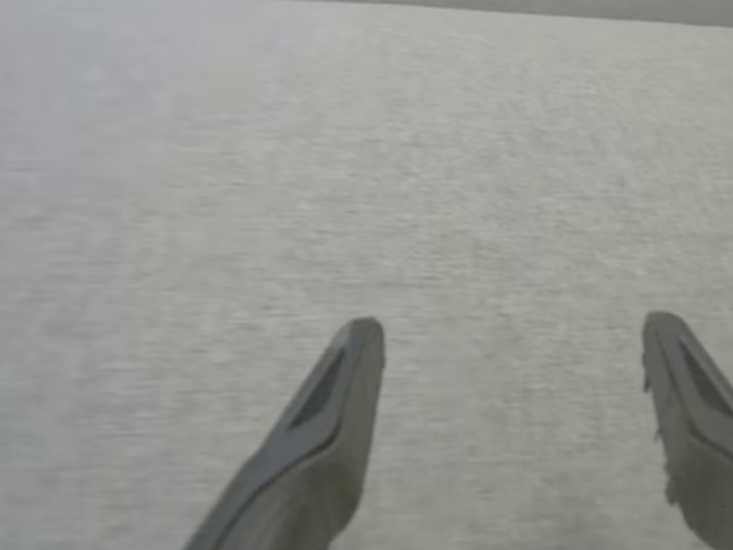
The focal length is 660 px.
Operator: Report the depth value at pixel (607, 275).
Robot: 0.169 metres
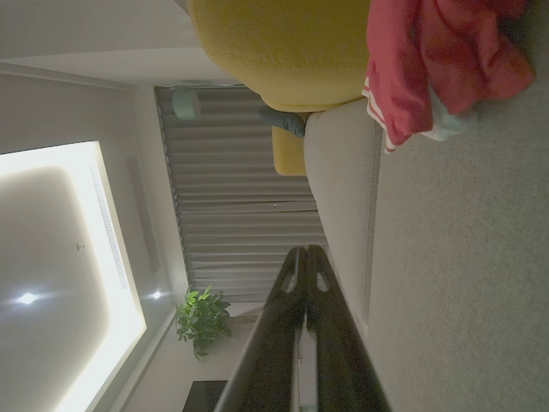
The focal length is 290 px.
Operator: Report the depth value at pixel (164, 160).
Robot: 3.877 metres
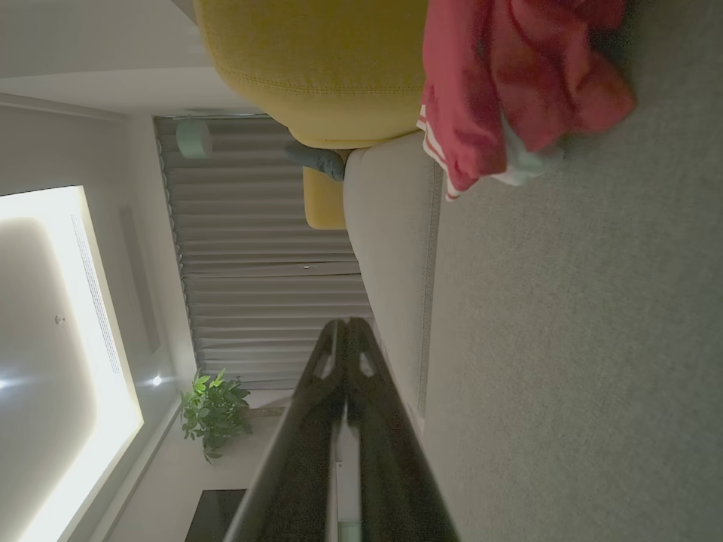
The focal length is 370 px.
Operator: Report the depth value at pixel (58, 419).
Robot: 2.502 metres
